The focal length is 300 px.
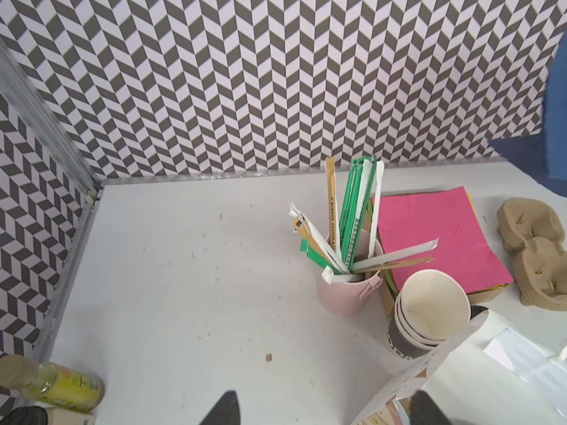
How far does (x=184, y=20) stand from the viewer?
49.8 centimetres

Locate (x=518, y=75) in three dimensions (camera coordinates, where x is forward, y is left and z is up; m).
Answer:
(0.599, -0.483, 0.264)

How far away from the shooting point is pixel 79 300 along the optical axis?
1.767 feet

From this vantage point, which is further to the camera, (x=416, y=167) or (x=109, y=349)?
(x=416, y=167)

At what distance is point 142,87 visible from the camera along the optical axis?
567 millimetres

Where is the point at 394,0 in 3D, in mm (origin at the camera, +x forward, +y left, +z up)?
(494, -181, 319)

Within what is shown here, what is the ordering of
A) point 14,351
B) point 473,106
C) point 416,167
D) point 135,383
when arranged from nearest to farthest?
1. point 135,383
2. point 14,351
3. point 473,106
4. point 416,167

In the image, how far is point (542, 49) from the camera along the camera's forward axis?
56.4cm

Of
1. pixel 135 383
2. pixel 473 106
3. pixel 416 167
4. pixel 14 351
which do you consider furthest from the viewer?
pixel 416 167

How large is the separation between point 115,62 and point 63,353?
437 millimetres

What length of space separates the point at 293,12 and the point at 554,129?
39.7 centimetres

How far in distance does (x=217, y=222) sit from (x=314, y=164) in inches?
10.20

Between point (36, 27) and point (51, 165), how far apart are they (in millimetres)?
222

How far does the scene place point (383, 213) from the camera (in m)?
0.572

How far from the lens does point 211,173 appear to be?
28.11 inches

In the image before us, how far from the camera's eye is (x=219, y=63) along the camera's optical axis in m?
0.547

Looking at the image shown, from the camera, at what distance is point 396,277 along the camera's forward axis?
50.3 cm

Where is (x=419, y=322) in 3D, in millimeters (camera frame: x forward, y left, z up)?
(412, -194, -147)

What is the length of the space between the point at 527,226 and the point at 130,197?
81.5 centimetres

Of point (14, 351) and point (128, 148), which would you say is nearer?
point (14, 351)

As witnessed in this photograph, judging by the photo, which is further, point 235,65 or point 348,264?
point 235,65

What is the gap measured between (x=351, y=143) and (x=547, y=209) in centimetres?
41.1

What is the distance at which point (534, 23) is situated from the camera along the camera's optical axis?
53.2 centimetres
